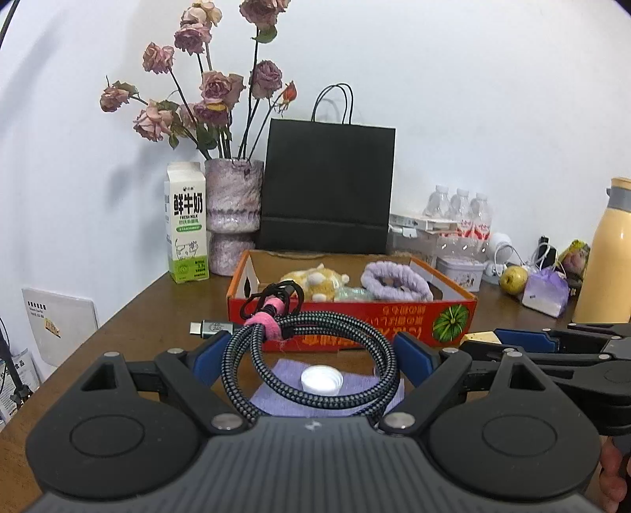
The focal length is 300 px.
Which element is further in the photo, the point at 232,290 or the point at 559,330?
the point at 232,290

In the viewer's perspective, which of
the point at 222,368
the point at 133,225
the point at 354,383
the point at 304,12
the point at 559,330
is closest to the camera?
the point at 222,368

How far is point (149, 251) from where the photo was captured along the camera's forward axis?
69.8cm

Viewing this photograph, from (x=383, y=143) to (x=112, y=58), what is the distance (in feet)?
2.60

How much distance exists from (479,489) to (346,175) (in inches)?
22.36

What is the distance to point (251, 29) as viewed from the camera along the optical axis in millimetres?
552

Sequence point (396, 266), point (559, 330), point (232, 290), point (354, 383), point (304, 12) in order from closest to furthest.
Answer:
point (559, 330) < point (354, 383) < point (232, 290) < point (396, 266) < point (304, 12)

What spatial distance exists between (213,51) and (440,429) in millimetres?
810

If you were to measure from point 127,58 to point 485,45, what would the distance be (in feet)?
3.31

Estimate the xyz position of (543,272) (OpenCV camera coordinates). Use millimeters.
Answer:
(503, 20, 502)

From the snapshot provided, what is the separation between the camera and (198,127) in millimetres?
512

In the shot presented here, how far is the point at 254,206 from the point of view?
57.5cm

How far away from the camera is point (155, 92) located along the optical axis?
0.58m

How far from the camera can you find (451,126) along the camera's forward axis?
637 mm

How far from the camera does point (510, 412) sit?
0.173ft

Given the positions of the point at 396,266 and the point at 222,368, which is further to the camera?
the point at 396,266

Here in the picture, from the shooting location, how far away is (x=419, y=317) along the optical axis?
0.35m

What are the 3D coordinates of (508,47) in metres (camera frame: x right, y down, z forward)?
(0.588, -0.649, 0.556)

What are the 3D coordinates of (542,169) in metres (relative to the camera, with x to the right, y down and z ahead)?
(0.697, -0.286, 0.665)

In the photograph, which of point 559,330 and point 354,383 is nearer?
point 559,330

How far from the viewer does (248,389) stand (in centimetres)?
27.8

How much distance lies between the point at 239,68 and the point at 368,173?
0.41 m

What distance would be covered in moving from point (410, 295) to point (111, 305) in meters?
0.83
